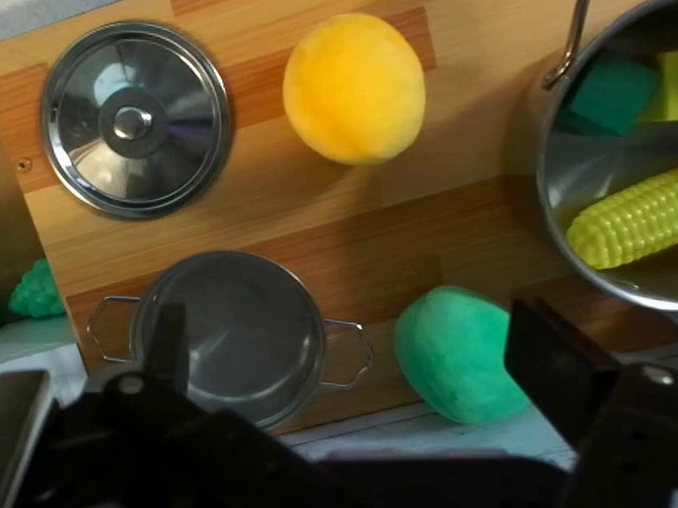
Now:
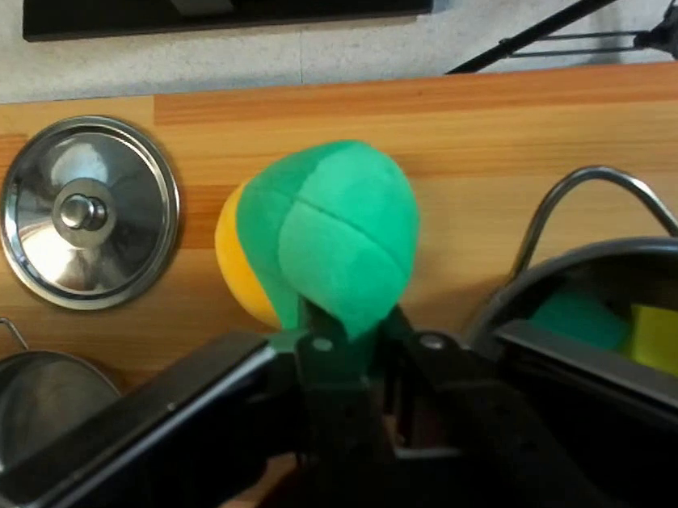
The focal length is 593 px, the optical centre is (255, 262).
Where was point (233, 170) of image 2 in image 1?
[267, 38]
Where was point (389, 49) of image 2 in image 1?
out of view
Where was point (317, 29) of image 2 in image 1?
out of view
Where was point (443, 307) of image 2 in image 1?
[489, 113]
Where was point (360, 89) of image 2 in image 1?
out of view
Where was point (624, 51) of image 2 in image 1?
out of view
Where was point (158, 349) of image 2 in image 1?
[243, 231]
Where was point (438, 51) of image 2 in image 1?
out of view
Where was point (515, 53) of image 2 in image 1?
out of view
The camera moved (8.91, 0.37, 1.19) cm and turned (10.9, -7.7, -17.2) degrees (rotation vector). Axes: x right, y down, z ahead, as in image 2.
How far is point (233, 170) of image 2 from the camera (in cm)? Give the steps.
Match in image 1: (267, 38)
Lens distortion: small
With the camera's turn undone = (267, 38) rotated by (-10.9, 7.7, 17.2) degrees = (391, 180)
Shift in x = 391 - 233 = 158 px
Pixels from centre = 391 - 255 = 136 px
Depth = (focal length * move right - pixels from centre * move ahead) / shift = (593 * 8.91 - 136 * 1.19) / 158 = (5283.63 - 161.84) / 158 = 5121.79 / 158 = 32.4 cm
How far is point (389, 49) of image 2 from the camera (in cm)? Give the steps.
Match in image 1: out of view, so can't triangulate
Estimated depth ~ 88.7 cm
